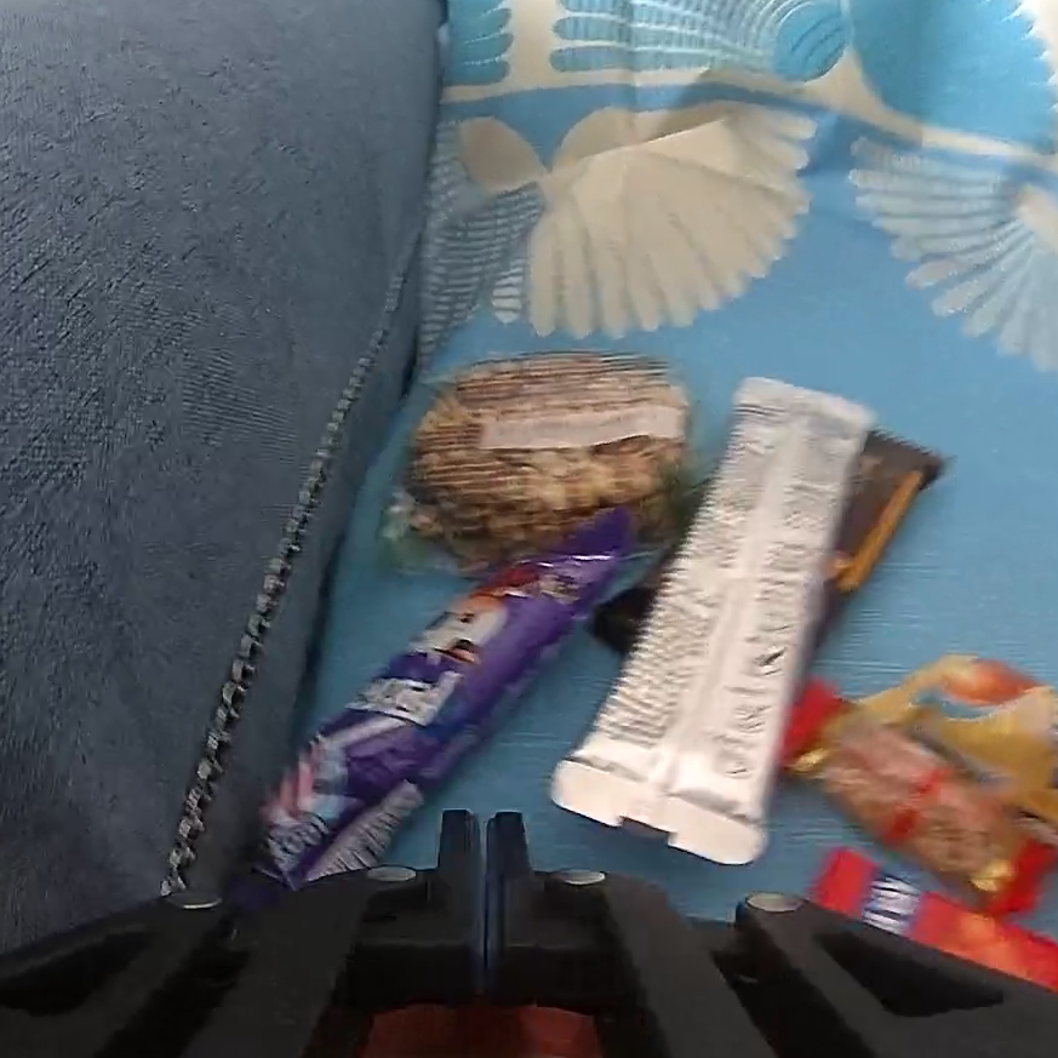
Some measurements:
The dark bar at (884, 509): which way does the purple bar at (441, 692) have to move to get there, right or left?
right
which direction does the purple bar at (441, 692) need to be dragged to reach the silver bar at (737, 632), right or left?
right
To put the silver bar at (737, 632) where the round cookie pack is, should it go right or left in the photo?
left
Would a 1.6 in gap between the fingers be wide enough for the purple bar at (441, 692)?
yes
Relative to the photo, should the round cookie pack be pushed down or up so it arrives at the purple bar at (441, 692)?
down
